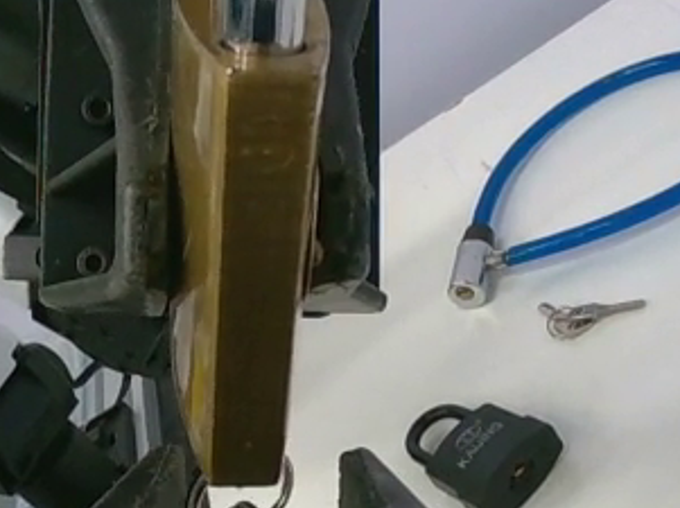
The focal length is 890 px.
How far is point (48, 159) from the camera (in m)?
0.169
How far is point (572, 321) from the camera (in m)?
0.506
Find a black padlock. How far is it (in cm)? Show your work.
Location: (491, 463)
Edge pixels: (448, 492), (509, 411)
Size in pixels = sqrt((509 - 448)^2 + (492 - 411)^2) = 101 px
Real size: about 5.3 cm
Depth = focal length * real size / size in pixels = 890 * 5.3 / 101 = 46.7 cm
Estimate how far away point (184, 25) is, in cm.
9.7
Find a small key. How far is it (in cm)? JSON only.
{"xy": [577, 321], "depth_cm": 50.5}
